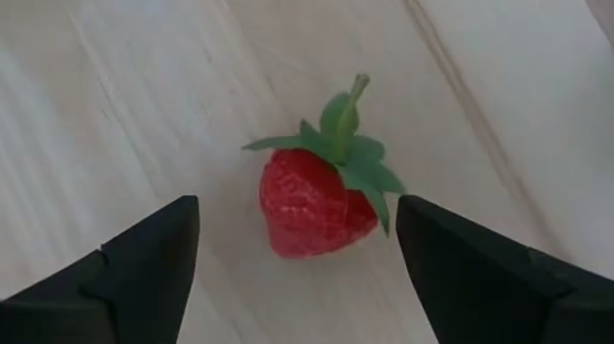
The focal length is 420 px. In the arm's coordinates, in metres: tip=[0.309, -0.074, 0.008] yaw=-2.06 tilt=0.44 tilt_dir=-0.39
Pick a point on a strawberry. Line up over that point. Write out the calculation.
Strawberry: at (319, 195)
Spot straight below the gripper: (302, 217)
Gap right in the picture: about 0.003 m
Gap up in the picture: about 0.006 m
Picture right, in the arm's axes = (cos(yaw), sin(yaw)) = (cos(-2.06), sin(-2.06)) = (-0.470, -0.883)
Picture up, in the arm's axes = (-sin(yaw), cos(yaw)) = (0.883, -0.470)
Move = gap right * picture right + gap up * picture up = 0.003 * (-0.470, -0.883) + 0.006 * (0.883, -0.470) = (0.004, -0.005) m
Target = tip + move = (0.309, -0.074) + (0.004, -0.005) = (0.313, -0.079) m
Distance to move = sqrt(0.004^2 + (-0.005)^2) = 0.006 m
Lined up before the move (within 0.02 m)? 0.006 < 0.02, so yes
